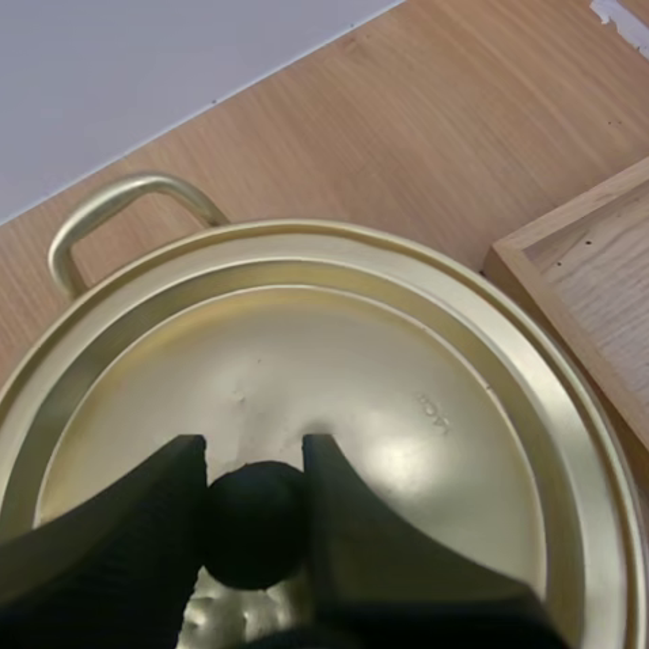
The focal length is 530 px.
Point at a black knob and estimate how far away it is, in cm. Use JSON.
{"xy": [257, 527], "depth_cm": 10.9}
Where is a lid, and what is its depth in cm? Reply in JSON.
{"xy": [424, 394], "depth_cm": 14.2}
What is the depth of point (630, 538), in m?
0.122
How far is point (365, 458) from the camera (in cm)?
13.7
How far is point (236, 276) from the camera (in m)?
0.158
